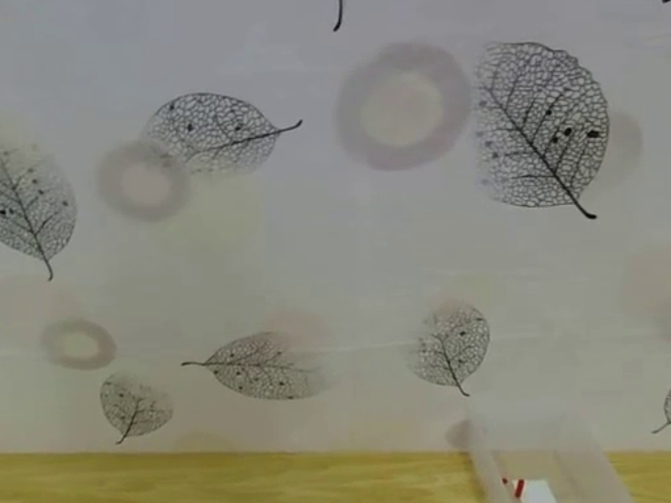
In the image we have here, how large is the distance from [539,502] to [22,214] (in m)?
0.57

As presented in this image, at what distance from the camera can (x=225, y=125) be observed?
467 millimetres

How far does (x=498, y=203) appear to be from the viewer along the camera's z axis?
21.05 inches

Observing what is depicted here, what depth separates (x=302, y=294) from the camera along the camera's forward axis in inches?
22.07

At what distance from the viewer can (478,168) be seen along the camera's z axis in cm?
51.6

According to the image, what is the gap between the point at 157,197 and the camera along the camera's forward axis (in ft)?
1.61

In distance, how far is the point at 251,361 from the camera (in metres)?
0.60

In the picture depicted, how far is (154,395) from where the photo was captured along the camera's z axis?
62.2 cm

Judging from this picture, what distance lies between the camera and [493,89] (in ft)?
1.59

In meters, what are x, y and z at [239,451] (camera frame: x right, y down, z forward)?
(-0.110, 0.252, 0.686)

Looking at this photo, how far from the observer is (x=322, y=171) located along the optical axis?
497mm

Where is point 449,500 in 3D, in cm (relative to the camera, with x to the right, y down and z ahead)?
(11.4, 28.2, 64.1)

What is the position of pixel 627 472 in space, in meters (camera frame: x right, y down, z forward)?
(0.306, 0.261, 0.696)
